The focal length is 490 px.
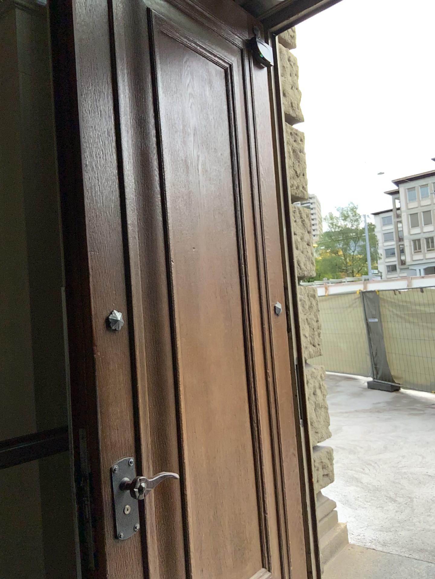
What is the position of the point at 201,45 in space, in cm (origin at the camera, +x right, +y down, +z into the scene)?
(-7, -95, 190)

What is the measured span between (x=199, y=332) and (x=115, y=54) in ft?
3.13

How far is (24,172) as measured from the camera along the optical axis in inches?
88.1

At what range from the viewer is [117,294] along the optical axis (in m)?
1.44

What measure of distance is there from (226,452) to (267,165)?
50.2 inches

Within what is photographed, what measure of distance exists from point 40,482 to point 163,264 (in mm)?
1298

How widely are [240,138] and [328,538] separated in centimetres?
242

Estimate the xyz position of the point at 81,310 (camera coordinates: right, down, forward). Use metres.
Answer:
(-0.38, 0.06, 1.36)

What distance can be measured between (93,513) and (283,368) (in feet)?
3.55

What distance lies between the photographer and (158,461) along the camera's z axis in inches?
59.1

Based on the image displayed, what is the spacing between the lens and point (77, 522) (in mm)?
1343

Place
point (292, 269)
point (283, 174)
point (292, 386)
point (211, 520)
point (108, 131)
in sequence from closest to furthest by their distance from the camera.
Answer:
1. point (108, 131)
2. point (211, 520)
3. point (292, 386)
4. point (283, 174)
5. point (292, 269)

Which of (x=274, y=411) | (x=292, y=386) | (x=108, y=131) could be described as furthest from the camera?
(x=292, y=386)

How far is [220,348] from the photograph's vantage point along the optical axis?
6.00ft

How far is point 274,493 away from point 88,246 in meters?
1.31

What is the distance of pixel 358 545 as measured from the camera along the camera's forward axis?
2.96 meters

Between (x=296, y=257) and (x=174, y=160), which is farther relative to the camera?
(x=296, y=257)

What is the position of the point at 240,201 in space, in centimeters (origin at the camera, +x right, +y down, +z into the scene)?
(9, -36, 203)

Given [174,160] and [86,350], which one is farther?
[174,160]

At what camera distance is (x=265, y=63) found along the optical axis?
2309 millimetres

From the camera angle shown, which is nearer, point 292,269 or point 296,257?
point 292,269

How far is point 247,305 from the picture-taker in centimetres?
199

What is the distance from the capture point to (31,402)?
7.31 ft
